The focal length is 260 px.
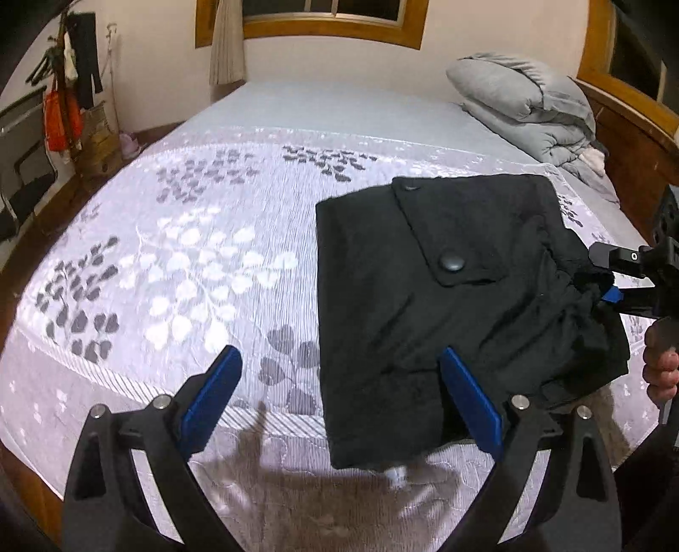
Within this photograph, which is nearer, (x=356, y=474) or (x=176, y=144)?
(x=356, y=474)

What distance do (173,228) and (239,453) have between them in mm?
263

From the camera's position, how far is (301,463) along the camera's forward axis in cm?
14.2

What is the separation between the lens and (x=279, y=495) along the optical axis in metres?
0.125

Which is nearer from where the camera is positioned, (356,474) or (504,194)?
(356,474)

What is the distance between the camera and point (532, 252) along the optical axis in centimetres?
15.9

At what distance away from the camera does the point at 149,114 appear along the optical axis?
1485 millimetres

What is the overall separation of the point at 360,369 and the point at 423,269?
7.2cm

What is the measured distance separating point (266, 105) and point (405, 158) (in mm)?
575

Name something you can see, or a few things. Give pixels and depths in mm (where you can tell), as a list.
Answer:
- wooden headboard (628, 128)
- patterned bedspread (178, 263): 234 mm
- folded grey quilt (526, 106): 667 mm

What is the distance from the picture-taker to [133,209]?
29.5 cm

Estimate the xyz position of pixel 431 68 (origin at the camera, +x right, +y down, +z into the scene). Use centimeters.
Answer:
(68.7, -162.9, 143.6)

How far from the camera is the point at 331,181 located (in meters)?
0.384

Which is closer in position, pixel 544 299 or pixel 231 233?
pixel 544 299

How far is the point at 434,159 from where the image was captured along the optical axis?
545 mm

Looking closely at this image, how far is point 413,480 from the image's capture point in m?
0.137

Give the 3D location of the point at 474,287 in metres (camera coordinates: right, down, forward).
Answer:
(0.081, 0.005, 0.146)

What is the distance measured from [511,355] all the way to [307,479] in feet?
0.495
